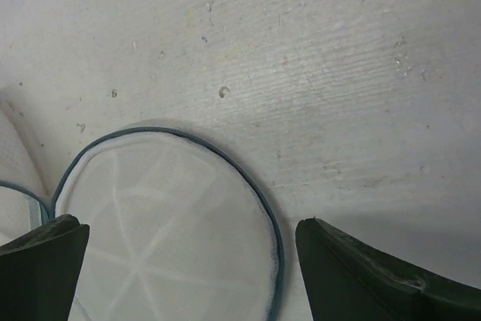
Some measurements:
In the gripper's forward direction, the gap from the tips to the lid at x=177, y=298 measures 8 mm.
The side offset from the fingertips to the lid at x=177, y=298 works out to 9 mm left.
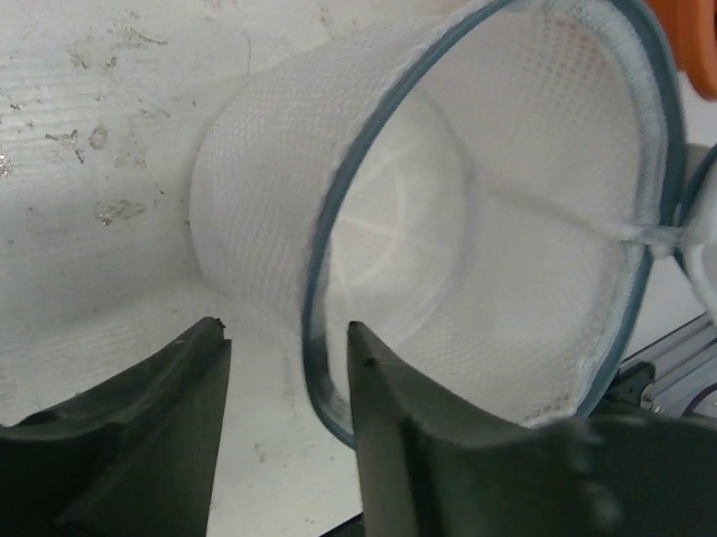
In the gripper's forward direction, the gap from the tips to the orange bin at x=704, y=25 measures 175 mm.
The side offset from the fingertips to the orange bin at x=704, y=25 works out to 209 mm right.
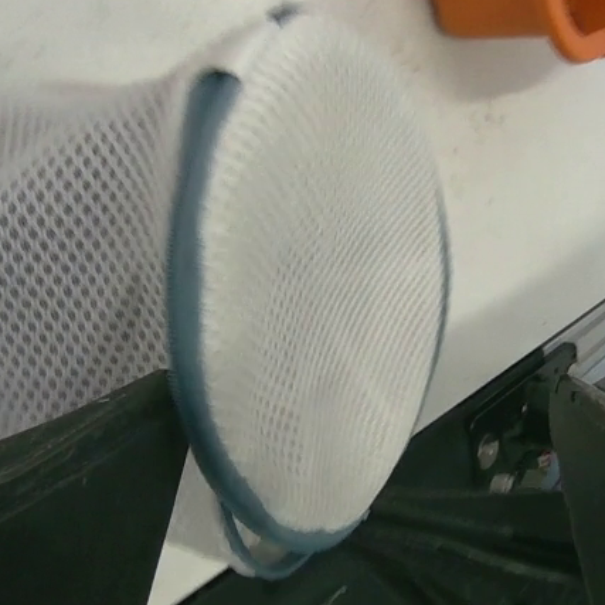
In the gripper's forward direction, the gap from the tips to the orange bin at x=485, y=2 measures 317 mm.
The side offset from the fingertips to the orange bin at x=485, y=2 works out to 63 mm right.
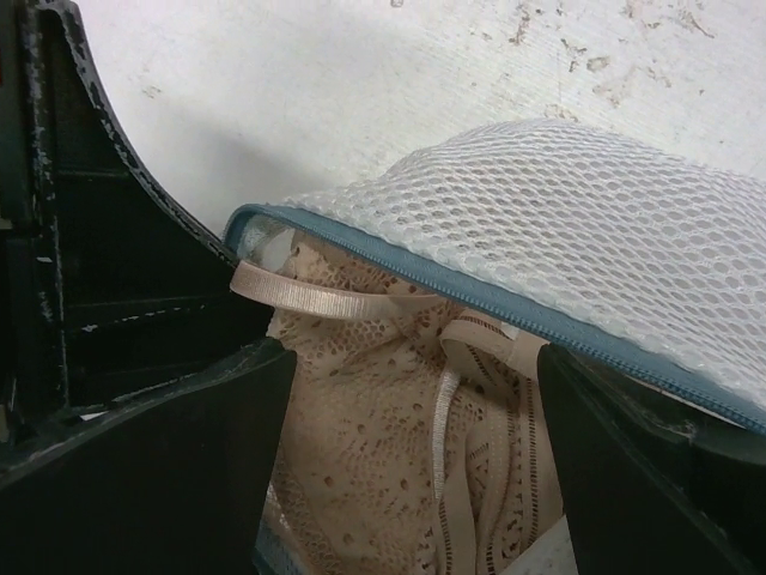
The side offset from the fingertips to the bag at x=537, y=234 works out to 29 mm right.
